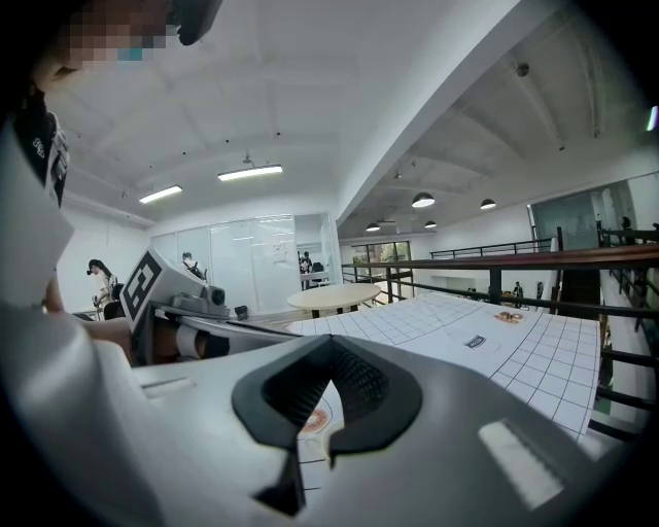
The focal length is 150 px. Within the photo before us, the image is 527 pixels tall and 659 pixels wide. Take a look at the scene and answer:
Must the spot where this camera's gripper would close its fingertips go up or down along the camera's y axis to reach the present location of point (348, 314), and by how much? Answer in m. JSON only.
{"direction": "down", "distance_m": 0.253}

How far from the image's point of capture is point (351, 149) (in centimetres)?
229.0

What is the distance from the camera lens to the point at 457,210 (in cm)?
483.4

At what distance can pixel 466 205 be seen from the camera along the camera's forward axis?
441.7 cm

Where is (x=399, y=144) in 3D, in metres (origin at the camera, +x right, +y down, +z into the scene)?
(0.657, -1.134, 1.228)

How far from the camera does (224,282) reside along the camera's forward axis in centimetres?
335.4

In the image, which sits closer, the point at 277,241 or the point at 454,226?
the point at 277,241

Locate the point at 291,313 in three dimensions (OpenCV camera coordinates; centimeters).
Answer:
(-92.4, 122.7, 350.7)

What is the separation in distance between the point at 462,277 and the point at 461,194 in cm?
325.3

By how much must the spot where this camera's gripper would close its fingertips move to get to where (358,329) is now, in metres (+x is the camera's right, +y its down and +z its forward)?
(0.131, 0.253, 0.550)

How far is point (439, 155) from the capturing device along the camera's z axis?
3.087 m

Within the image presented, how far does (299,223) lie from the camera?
4015mm

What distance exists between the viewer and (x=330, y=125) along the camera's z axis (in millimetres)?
2396

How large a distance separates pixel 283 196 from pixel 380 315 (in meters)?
3.657

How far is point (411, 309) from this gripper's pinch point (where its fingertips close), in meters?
0.839

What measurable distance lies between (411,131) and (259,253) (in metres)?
3.573

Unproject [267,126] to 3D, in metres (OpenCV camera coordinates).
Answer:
(-1.184, -2.514, 2.222)

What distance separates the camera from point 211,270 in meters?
3.299

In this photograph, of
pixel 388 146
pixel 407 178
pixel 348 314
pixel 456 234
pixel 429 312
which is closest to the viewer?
pixel 429 312

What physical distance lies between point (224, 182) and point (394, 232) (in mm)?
5821

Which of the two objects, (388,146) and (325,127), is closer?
(388,146)

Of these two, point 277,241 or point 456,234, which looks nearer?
point 277,241

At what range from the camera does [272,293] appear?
3535mm

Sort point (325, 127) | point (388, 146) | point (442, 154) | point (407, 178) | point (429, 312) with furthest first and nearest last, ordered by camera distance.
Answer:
point (407, 178) → point (442, 154) → point (325, 127) → point (388, 146) → point (429, 312)

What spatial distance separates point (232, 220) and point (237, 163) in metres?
1.366

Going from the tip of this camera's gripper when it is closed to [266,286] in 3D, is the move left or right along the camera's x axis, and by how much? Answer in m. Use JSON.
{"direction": "left", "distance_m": 1.538}

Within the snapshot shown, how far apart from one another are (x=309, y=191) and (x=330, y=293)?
2.986m
